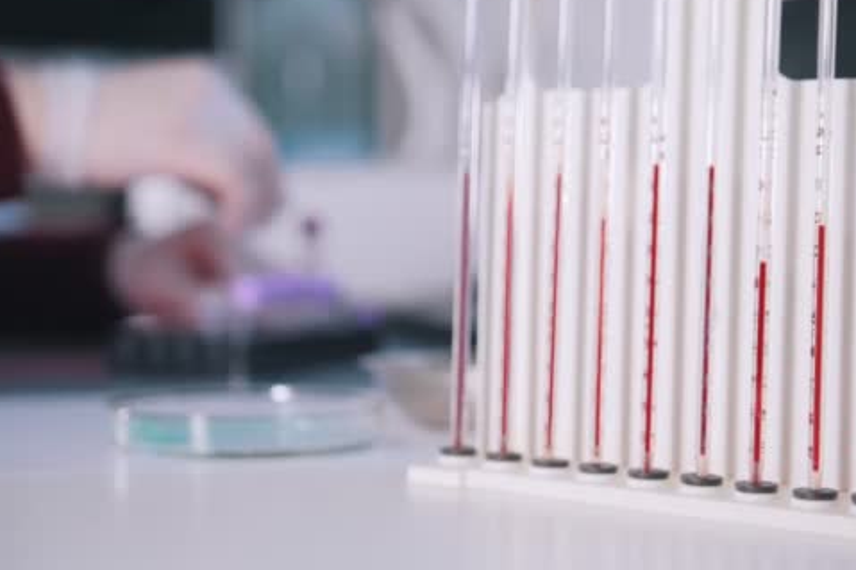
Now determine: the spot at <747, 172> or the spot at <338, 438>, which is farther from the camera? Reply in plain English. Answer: The spot at <338, 438> lies farther out.
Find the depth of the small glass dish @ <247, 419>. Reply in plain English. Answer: It's roughly 64.4 centimeters from the lens.
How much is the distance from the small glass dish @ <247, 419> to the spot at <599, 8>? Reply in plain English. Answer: roughly 17.1 centimeters
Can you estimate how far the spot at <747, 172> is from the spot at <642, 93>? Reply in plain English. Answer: It's about 3.9 centimeters.
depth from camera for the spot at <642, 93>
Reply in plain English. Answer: About 58.4 centimeters.
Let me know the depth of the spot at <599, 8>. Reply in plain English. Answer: The camera is 58.4 centimeters from the spot at <599, 8>.
